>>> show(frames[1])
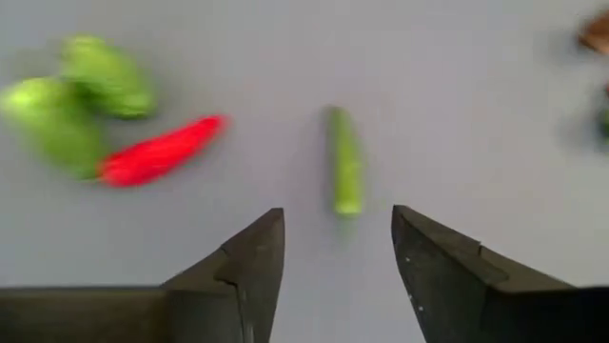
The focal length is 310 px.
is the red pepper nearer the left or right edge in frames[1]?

left

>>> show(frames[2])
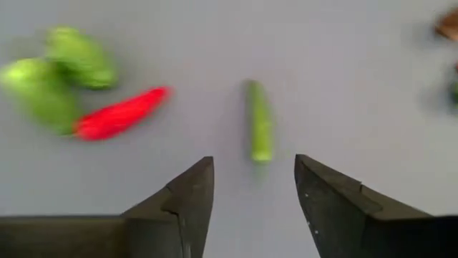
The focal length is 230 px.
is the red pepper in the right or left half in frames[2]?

left

